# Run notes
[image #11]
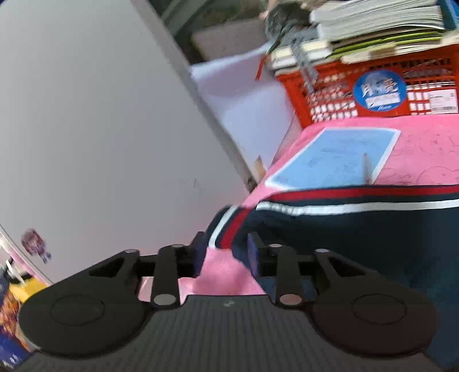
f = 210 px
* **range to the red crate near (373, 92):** 0.287 m
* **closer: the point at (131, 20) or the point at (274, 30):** The point at (131, 20)
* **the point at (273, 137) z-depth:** 0.380 m
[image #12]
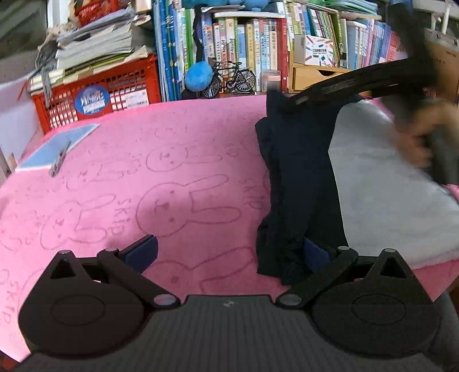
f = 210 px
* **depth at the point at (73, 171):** 0.265 m
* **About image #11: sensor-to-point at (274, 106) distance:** 0.385 m
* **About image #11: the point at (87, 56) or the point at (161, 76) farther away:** The point at (161, 76)
